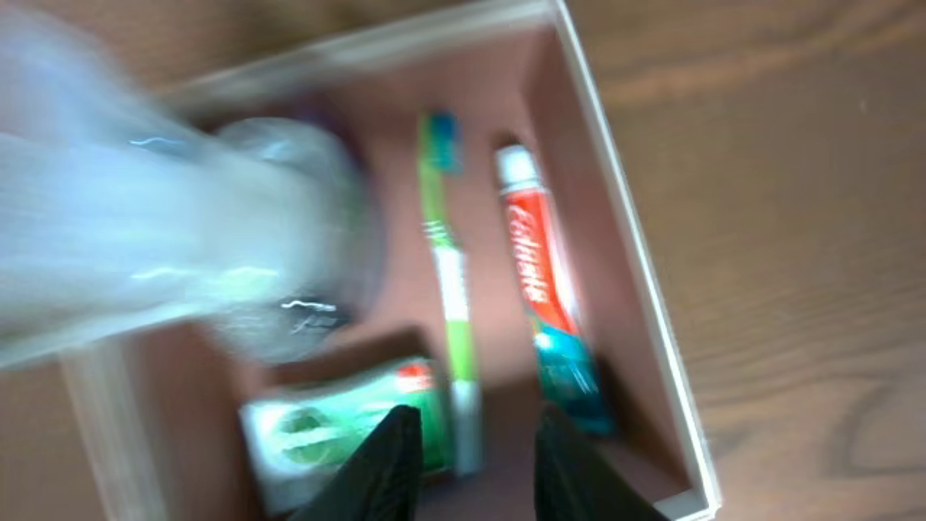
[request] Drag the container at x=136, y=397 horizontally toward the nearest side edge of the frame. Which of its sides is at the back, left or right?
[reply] Right.
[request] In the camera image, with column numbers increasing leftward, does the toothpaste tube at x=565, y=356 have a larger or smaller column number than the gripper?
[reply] Smaller.
